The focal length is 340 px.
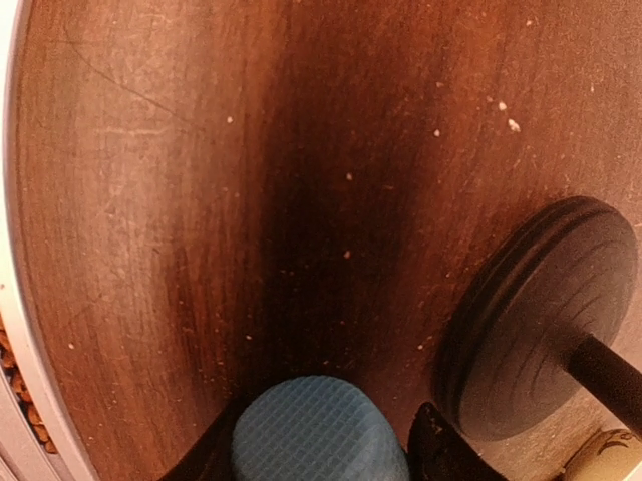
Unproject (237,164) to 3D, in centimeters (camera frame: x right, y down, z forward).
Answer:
(-1.9, -1.5, 6.9)

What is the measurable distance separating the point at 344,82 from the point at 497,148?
4.6 cm

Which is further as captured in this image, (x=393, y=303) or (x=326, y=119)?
(x=393, y=303)

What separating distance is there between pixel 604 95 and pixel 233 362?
0.504 ft

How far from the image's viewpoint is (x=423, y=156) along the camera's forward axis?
0.079 metres

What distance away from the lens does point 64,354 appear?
7.3 centimetres

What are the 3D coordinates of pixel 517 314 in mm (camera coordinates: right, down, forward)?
(56, 22, 88)

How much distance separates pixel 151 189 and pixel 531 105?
0.102 meters

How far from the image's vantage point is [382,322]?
0.307 ft

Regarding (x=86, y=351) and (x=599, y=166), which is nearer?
(x=86, y=351)

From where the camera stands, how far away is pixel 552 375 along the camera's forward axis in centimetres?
10.1

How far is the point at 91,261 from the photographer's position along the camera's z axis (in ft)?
0.220

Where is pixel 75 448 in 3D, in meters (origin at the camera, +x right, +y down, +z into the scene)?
(-0.092, 0.077, 0.085)

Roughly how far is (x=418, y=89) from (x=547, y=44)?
51 millimetres

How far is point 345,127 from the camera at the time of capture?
0.236 ft

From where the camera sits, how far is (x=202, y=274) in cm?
7.5

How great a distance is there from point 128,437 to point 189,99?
10.6cm

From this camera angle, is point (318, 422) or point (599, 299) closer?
point (318, 422)

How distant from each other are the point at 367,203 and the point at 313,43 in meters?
0.039

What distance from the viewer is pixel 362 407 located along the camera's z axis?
75 millimetres

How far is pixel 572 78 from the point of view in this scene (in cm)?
8.2
